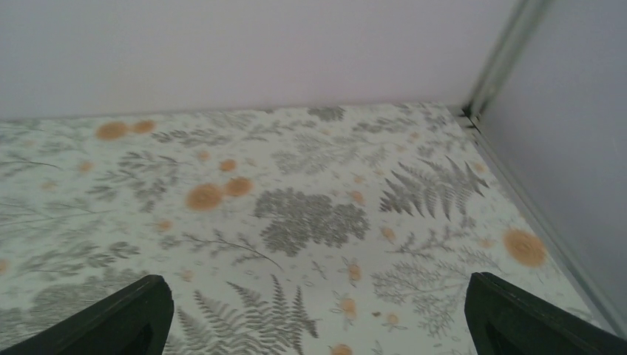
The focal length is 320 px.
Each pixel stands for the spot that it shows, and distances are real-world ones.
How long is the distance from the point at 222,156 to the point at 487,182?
13.73 inches

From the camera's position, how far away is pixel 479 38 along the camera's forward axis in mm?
458

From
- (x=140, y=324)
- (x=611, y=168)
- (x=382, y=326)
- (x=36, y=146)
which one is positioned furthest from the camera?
(x=36, y=146)

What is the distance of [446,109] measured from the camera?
51.9 cm

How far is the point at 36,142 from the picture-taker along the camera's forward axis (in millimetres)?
402

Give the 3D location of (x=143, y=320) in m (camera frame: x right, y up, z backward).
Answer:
(-0.045, -0.037, -0.083)

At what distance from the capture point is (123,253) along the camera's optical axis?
313 millimetres

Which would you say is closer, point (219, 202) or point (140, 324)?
point (140, 324)

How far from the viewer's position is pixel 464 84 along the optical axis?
522 mm

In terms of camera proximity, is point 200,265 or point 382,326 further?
point 200,265

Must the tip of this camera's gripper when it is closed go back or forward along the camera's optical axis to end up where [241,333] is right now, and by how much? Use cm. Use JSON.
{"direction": "forward", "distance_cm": 17.7}

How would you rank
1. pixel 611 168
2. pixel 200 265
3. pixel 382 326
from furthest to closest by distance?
pixel 611 168, pixel 200 265, pixel 382 326

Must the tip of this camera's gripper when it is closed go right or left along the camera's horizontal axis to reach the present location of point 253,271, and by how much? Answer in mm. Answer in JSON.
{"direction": "left", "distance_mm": 62}

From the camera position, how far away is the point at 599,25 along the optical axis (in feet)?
1.132

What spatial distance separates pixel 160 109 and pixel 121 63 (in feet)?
0.253

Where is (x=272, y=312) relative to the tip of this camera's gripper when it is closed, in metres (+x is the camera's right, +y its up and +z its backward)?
(-0.040, -0.086, -0.191)

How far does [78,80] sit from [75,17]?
0.086m

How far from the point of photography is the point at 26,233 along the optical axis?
31.9cm

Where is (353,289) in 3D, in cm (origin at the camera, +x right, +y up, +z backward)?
(3.7, -10.5, -30.6)

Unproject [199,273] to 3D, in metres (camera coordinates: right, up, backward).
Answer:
(-0.112, -0.090, -0.305)

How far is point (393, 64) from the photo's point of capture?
467 millimetres

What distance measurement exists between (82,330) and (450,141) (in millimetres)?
478

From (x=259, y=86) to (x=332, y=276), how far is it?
0.288 m

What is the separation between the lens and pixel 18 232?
0.319m

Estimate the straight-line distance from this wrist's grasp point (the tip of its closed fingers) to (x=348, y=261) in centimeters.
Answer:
23.7

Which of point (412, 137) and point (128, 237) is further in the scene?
point (412, 137)

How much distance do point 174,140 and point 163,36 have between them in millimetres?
127
